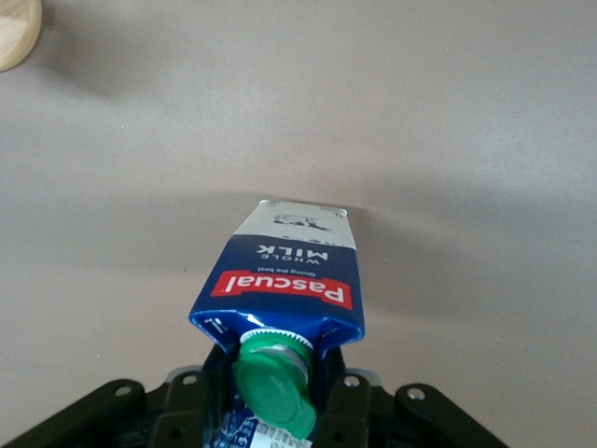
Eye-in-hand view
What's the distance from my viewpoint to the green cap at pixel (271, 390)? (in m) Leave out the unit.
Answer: 0.13
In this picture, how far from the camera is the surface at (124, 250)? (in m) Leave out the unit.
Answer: 0.40
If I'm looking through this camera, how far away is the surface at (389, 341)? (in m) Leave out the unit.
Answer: 0.41
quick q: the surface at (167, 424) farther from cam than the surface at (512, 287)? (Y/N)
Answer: N
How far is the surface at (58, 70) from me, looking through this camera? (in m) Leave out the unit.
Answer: 0.36
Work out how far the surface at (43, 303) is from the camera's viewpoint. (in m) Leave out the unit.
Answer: 0.41
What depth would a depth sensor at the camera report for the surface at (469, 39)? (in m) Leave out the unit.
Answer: 0.34
